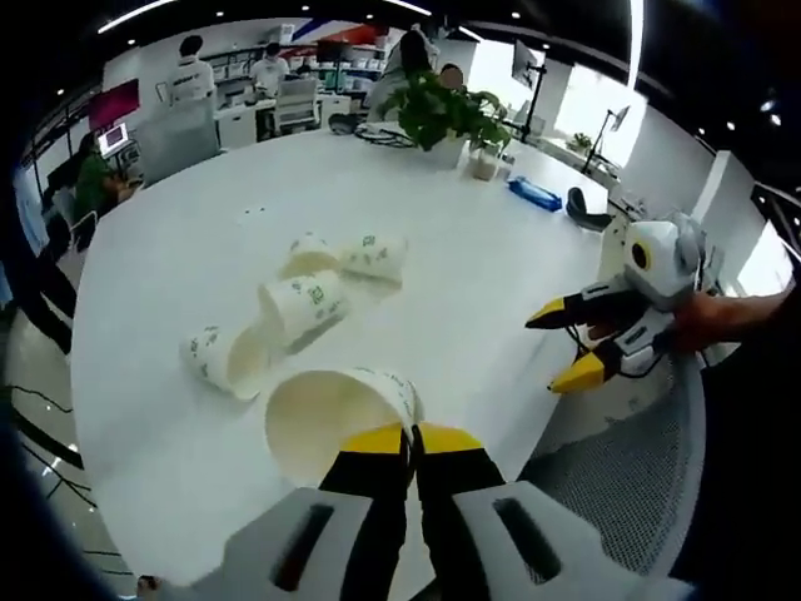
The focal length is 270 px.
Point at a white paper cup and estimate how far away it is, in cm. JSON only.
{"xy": [377, 256], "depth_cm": 33.0}
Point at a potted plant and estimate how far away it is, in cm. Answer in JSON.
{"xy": [441, 118], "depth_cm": 60.5}
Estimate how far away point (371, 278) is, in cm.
37.4
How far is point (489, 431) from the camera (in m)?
0.249
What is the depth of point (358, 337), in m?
0.306
